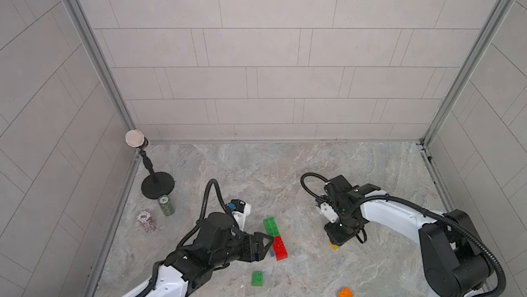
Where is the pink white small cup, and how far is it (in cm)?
(149, 224), 92.0 cm
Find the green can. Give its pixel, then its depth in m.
(165, 203), 0.952 m
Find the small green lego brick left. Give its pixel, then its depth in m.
(257, 279), 0.848 m
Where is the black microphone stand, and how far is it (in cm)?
(157, 186), 104.8 cm
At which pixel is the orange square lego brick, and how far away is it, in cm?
(346, 296), 82.3 cm
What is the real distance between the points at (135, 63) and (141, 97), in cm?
13.0
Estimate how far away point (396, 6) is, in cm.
86.3
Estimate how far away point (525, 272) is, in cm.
79.0
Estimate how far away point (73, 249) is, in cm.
86.0
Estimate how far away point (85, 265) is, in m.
0.914
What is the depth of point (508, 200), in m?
0.845
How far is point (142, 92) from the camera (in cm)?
106.7
